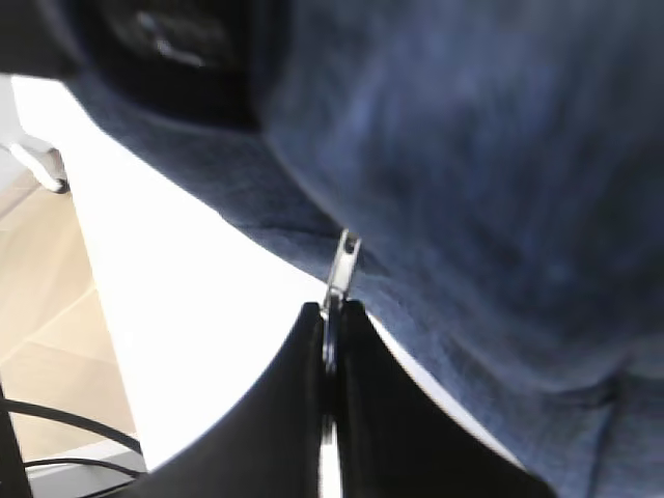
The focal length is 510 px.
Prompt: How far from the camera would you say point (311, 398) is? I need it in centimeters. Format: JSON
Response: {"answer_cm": 8.0}

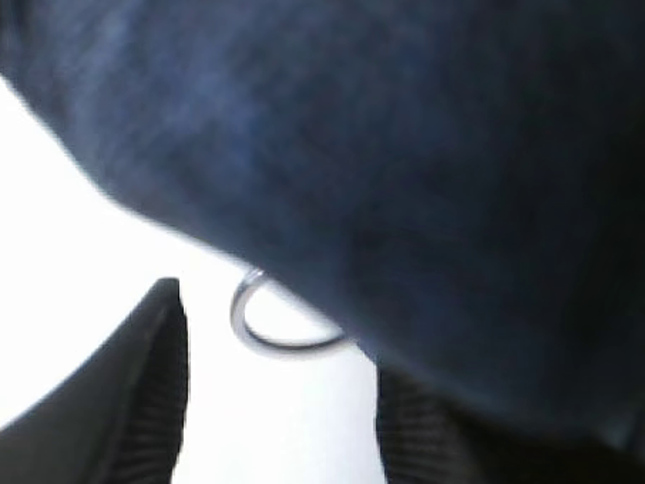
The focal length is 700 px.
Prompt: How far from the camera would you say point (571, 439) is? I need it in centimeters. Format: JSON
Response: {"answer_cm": 7.6}

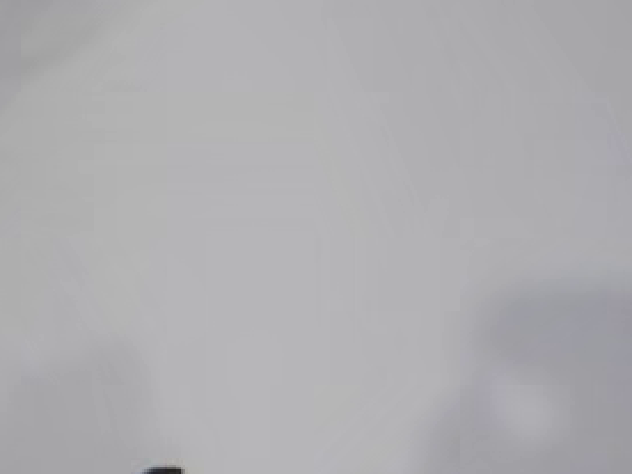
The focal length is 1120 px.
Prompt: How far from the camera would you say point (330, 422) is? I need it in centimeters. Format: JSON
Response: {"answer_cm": 39.8}

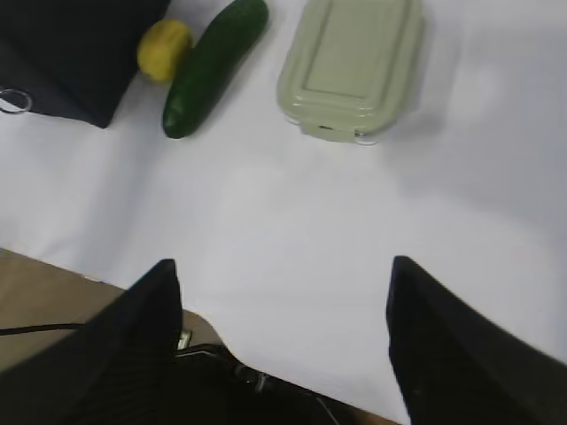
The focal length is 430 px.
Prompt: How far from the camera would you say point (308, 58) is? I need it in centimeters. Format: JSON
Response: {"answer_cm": 35.8}

